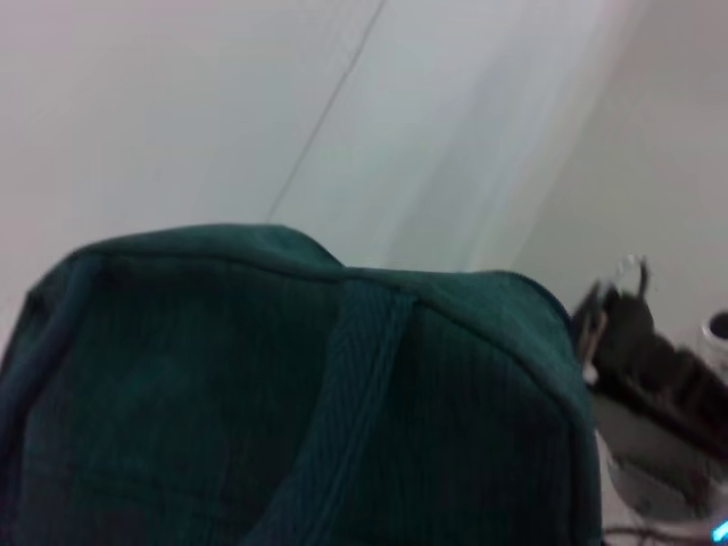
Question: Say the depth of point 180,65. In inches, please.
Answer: 19.3

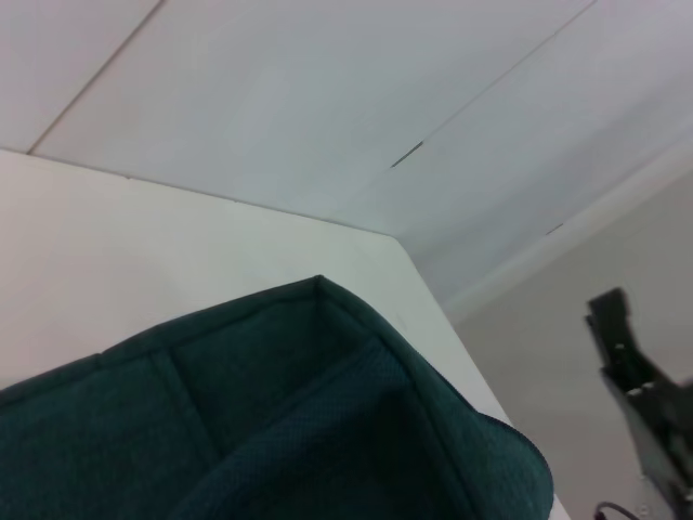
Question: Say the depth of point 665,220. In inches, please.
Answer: 56.6

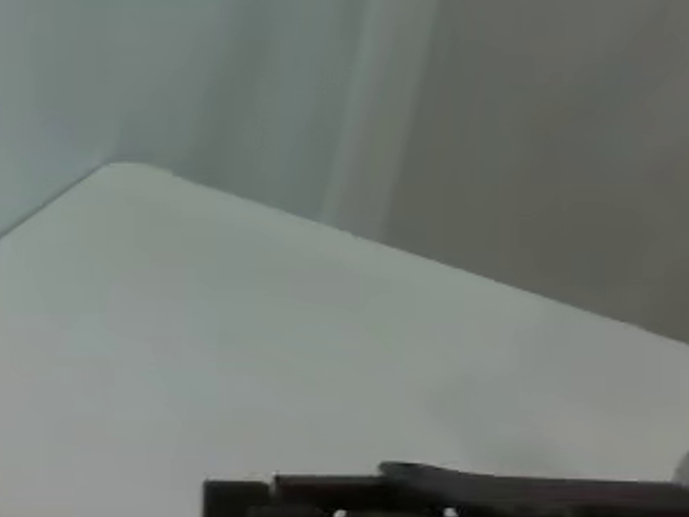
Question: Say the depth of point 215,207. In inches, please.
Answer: 31.7

